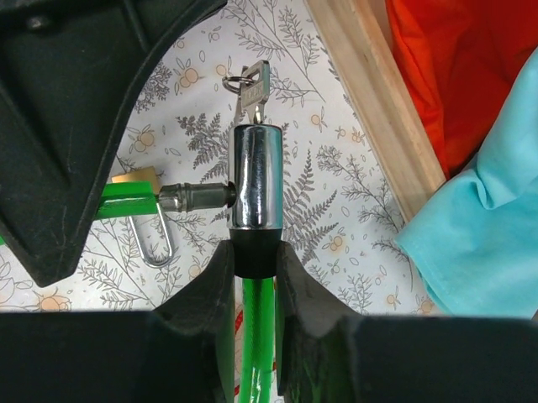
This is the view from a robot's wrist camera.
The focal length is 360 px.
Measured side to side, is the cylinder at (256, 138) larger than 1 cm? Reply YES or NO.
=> YES
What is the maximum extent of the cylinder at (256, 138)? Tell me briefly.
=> It's 3.9 cm long.
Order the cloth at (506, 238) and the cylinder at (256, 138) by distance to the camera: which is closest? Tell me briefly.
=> The cylinder is nearer.
